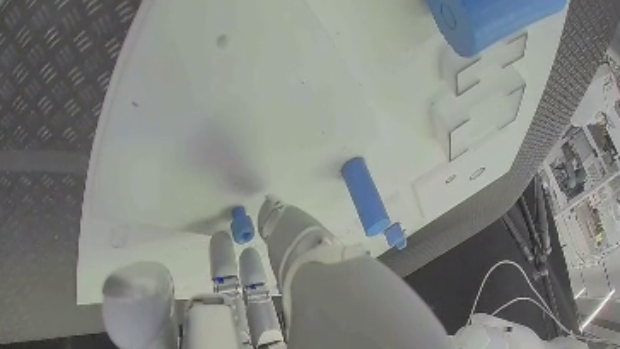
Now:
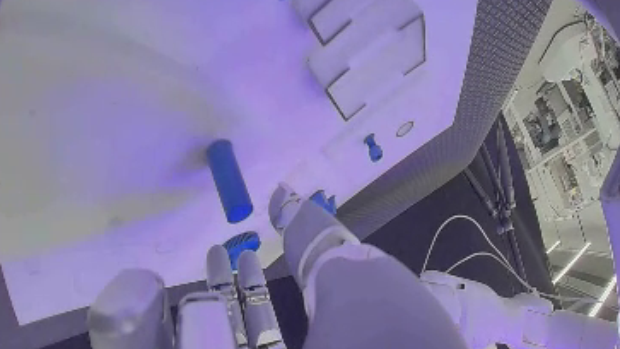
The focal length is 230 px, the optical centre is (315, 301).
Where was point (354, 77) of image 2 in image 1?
[468, 126]
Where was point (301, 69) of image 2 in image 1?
[427, 110]
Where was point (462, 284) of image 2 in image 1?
[508, 327]
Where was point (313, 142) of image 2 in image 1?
[411, 176]
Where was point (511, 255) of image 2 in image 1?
[547, 300]
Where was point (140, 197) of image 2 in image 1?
[264, 190]
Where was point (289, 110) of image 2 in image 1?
[407, 143]
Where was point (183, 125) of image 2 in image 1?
[331, 130]
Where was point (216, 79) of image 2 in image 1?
[372, 98]
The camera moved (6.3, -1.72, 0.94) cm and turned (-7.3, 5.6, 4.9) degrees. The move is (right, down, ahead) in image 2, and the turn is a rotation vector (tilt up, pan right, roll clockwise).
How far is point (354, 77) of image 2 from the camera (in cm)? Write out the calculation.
In image 1: (468, 126)
Lens distortion: too large to triangulate
Estimated depth ≈ 10.8 cm
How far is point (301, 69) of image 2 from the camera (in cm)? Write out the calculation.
In image 1: (427, 110)
Lens distortion: too large to triangulate
Estimated depth ≈ 10.8 cm
